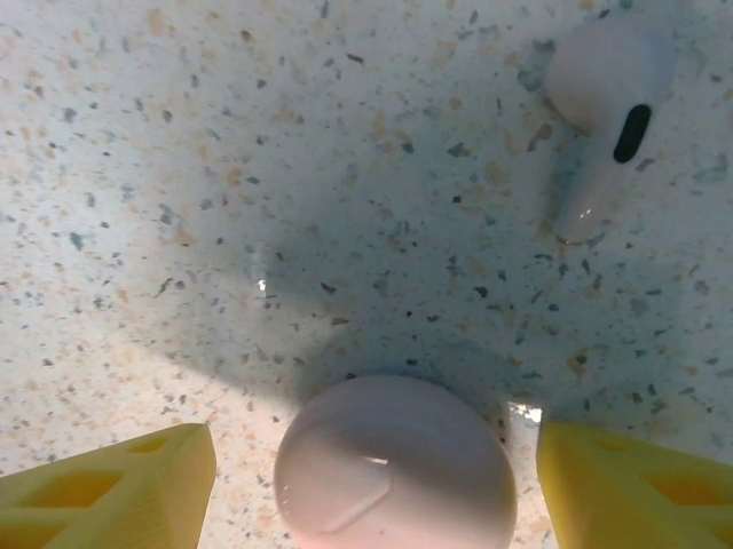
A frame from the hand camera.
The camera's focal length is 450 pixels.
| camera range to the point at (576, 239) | 7.5cm |
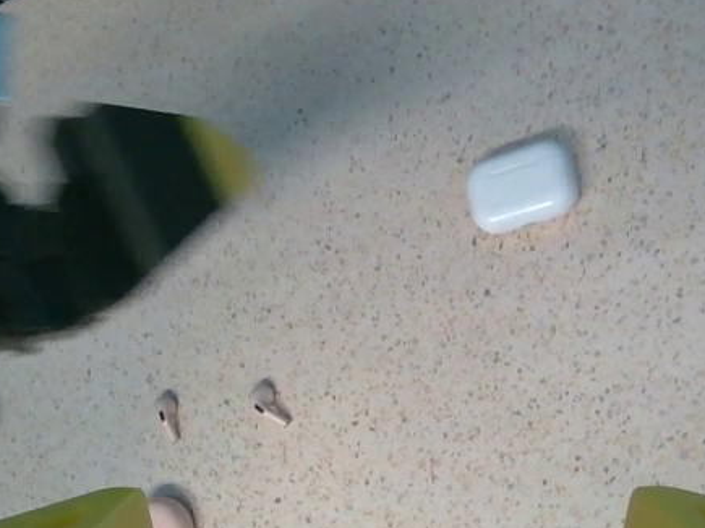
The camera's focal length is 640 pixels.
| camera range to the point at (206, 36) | 51.5cm |
